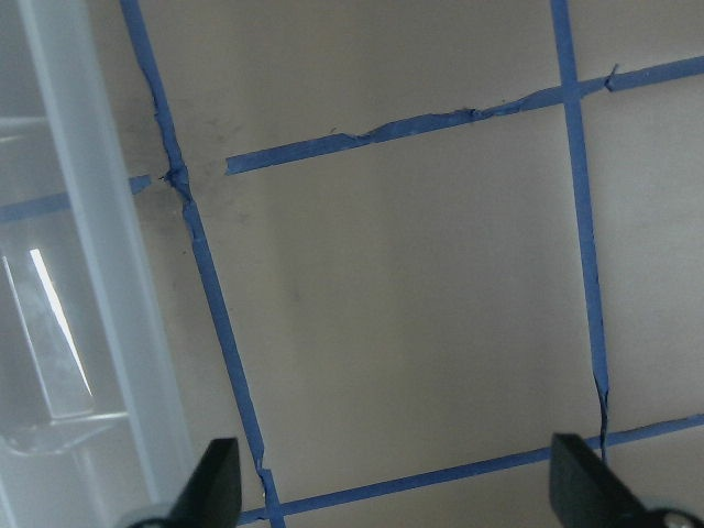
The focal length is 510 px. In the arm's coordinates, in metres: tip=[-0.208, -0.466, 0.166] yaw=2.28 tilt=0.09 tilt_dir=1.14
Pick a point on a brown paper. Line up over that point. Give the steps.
Brown paper: pixel (418, 275)
Spot straight below the gripper: (363, 308)
Gap right in the image: about 0.035 m
Gap up in the image: about 0.021 m
Image right, in the arm's axes = (cos(yaw), sin(yaw)) = (cos(2.28), sin(2.28)) = (-0.651, 0.759)
Image up, in the arm's axes = (-sin(yaw), cos(yaw)) = (-0.759, -0.651)
Move = gap right * image right + gap up * image up = 0.035 * (-0.651, 0.759) + 0.021 * (-0.759, -0.651) = (-0.039, 0.013) m
Goal = tip + move = (-0.208, -0.466) + (-0.039, 0.013) = (-0.247, -0.453) m
Length of the move = sqrt((-0.039)^2 + 0.013^2) = 0.041 m
Lined up before the move (within 0.02 m)? 0.041 >= 0.02, so no
